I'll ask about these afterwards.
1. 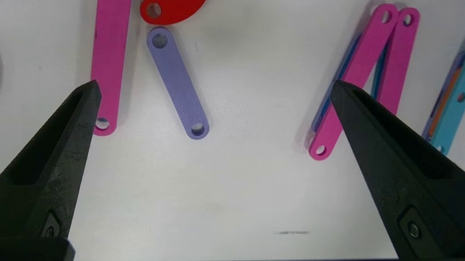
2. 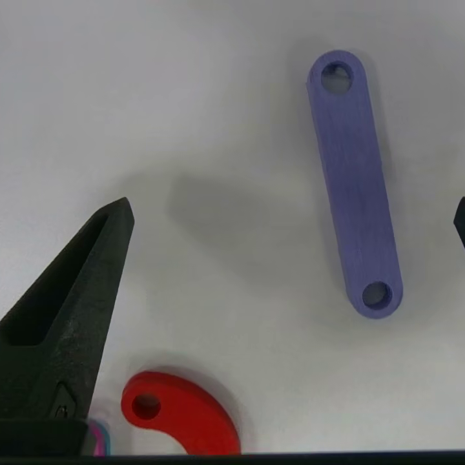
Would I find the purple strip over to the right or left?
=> right
